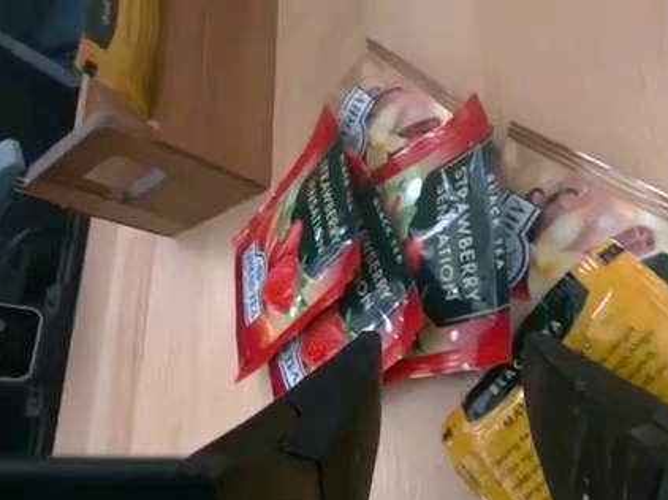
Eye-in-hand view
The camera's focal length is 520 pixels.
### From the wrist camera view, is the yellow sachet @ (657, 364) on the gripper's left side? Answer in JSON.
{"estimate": false}

